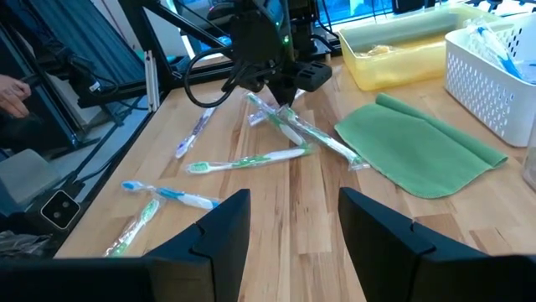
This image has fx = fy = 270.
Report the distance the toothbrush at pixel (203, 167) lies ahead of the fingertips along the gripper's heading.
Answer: ~290 mm.
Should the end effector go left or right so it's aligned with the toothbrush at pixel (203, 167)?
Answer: Left.
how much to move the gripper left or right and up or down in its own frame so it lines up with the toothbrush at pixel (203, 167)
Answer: Left 119 mm, down 117 mm.
